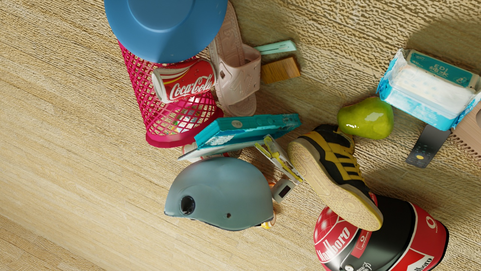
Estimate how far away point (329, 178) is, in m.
0.676
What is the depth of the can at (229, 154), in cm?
90.7
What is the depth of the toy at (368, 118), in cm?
66.9
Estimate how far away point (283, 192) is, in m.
0.858
